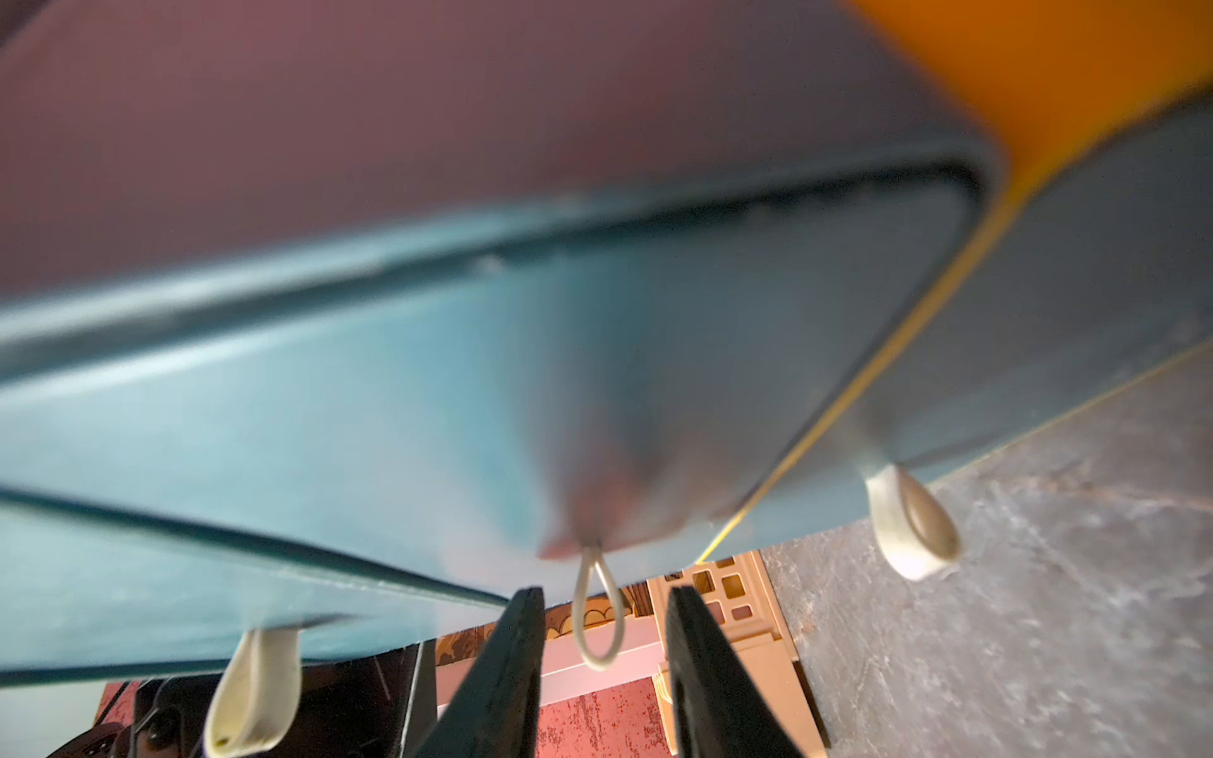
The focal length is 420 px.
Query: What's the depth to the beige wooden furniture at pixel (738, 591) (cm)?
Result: 31.9 cm
